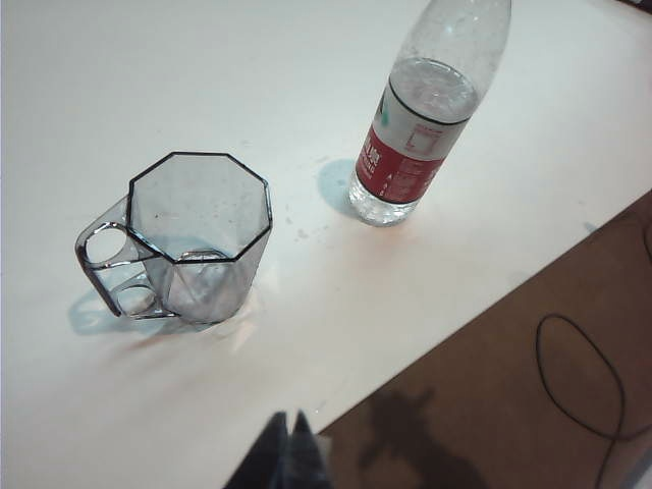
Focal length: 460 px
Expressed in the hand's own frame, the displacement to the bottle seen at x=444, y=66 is 7.4 cm right, 3.8 cm up and 23.6 cm forward.
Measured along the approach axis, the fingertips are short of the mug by 23.5 cm.
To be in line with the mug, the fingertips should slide 9.4 cm left.
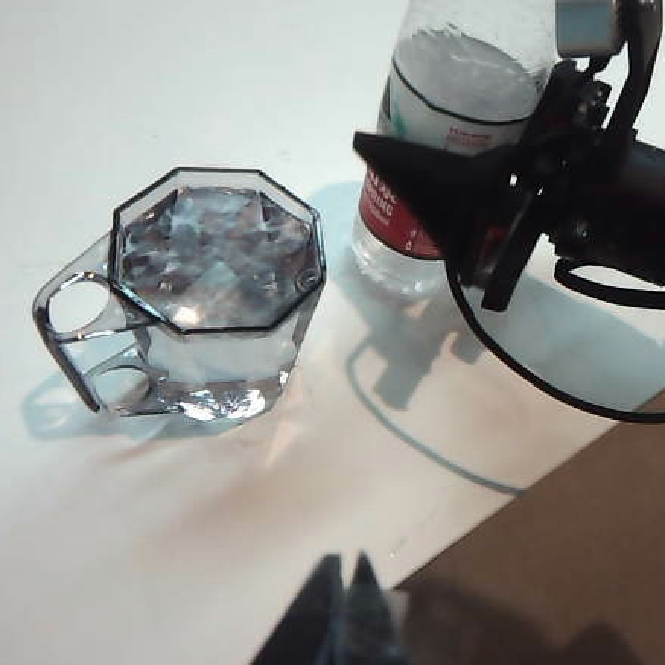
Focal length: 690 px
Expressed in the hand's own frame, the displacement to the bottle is 3.1 cm right, 3.2 cm up and 22.4 cm forward.
